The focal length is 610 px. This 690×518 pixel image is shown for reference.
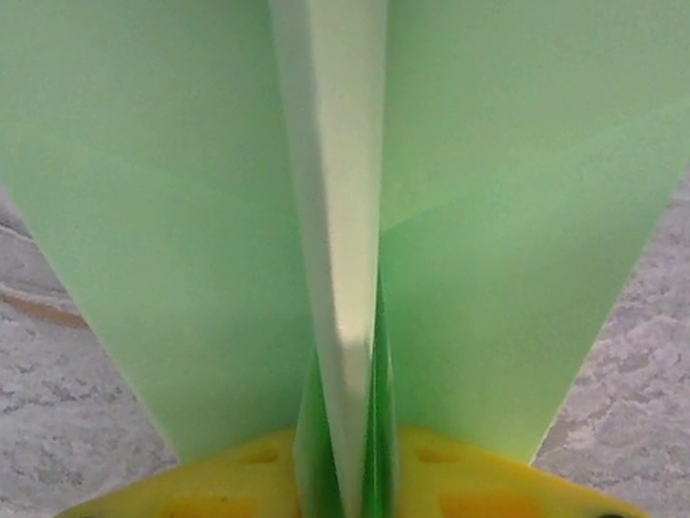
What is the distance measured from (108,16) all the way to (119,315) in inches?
1.78

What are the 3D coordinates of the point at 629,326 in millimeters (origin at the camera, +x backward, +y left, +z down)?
(-106, -49, 12)

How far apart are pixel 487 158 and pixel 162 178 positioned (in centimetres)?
4.4

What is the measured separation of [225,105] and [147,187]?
0.016 metres

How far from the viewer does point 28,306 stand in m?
0.098

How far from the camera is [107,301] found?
9.5 cm

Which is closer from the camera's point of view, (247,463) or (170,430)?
(247,463)

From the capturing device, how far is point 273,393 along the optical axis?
0.102 meters

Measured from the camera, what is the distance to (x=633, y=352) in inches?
4.21

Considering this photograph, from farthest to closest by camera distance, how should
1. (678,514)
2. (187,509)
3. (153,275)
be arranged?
(678,514)
(153,275)
(187,509)

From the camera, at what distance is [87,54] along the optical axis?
0.256 ft

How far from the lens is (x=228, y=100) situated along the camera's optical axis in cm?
7.8

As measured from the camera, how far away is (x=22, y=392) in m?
0.101

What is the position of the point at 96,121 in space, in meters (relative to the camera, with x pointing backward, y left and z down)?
(-0.080, 0.033, -0.018)

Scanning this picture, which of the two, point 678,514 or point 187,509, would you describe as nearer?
point 187,509

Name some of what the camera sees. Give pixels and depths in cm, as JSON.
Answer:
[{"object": "pale green paper plane", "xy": [145, 122], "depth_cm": 7.9}]

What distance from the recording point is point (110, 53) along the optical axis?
0.078 m
